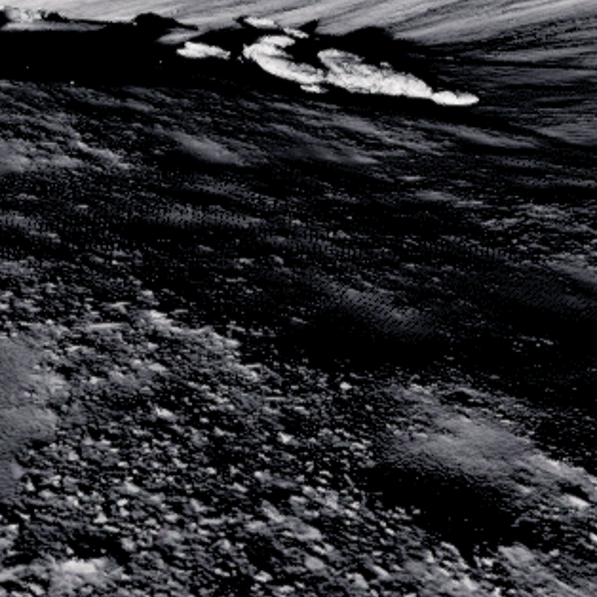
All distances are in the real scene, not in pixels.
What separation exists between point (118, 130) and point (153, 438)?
18.6ft

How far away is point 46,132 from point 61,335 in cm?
456

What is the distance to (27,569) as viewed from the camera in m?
2.47

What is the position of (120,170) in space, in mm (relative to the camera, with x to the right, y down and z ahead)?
(-1990, -1461, 6649)

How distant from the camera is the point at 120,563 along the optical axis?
2.52m

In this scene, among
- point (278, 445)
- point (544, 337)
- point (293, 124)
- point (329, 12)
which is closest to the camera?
point (278, 445)

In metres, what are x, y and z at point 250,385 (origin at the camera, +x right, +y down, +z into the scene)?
(-0.27, 0.45, 3.43)

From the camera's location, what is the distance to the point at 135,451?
2.99 metres

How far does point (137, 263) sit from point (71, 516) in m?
2.25

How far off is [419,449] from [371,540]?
589 millimetres

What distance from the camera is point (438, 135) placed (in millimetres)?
9089

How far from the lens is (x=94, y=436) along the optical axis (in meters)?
3.06

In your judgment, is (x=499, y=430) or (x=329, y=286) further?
(x=329, y=286)

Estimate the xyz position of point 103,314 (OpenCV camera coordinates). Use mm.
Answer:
(-1245, 79, 3912)

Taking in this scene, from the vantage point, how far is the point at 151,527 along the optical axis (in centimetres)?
266

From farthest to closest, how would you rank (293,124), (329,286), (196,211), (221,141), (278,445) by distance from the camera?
(293,124) > (221,141) > (196,211) > (329,286) > (278,445)

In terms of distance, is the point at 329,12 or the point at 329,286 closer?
the point at 329,286

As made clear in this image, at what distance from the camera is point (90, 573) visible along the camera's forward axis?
97.5 inches

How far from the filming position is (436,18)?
121 feet

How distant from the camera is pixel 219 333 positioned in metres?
3.82

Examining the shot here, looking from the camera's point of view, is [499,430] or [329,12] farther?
[329,12]

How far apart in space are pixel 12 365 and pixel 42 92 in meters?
6.59

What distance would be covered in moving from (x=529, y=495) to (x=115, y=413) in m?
2.03
